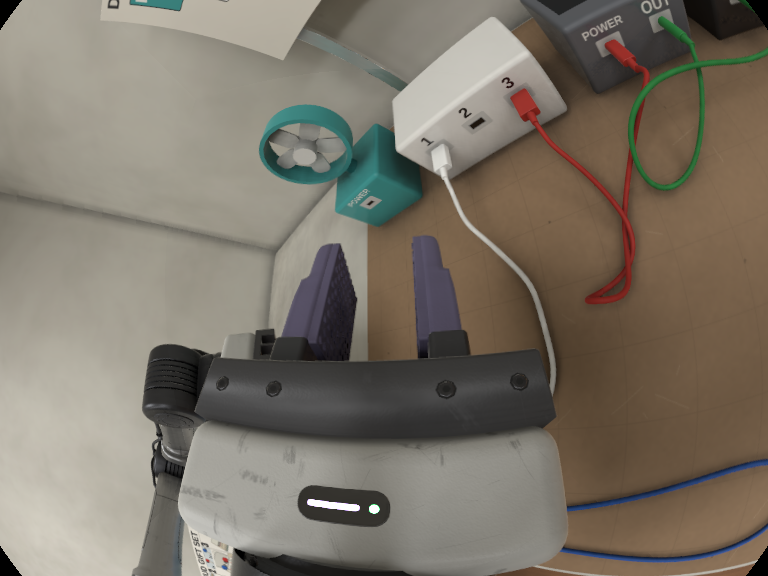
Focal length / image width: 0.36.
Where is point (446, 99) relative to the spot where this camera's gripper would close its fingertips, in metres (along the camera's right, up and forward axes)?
(0.052, 0.146, 0.056)

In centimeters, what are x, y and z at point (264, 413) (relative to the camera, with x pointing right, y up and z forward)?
(-3.0, -3.1, 6.0)

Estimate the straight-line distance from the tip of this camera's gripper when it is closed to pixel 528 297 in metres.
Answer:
0.13

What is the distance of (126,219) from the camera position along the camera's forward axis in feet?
1.84

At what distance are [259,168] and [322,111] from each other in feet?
1.08

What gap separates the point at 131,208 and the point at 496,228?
34.45 inches

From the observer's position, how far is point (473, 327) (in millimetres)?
228

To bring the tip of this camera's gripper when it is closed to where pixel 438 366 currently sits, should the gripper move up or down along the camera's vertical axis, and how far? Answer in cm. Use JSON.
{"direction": "down", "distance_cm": 2.7}

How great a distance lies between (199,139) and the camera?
0.39 metres

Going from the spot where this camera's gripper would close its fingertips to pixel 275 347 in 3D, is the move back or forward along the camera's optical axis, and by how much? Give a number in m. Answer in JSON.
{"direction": "back", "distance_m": 0.050}

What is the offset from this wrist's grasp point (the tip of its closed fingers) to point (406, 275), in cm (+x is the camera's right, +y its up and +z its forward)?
(2.6, 0.6, 18.0)

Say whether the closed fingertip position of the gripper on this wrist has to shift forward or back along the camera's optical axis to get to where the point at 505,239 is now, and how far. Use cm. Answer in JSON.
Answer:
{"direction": "forward", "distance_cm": 8.4}

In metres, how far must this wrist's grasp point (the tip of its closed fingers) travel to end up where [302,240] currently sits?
0.56

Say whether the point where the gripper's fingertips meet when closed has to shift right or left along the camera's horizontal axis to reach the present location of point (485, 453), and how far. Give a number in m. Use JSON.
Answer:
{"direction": "right", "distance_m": 0.022}

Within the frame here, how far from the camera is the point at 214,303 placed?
27.54 inches

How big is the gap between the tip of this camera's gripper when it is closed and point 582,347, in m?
0.14

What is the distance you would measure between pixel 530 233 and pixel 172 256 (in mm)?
857

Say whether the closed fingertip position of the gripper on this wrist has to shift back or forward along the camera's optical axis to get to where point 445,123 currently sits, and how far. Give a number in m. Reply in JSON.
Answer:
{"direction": "forward", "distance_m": 0.070}

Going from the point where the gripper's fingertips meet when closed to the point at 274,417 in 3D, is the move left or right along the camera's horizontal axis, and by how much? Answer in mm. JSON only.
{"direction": "left", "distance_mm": 26}

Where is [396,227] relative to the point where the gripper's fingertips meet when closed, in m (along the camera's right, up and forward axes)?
(0.017, 0.067, 0.210)
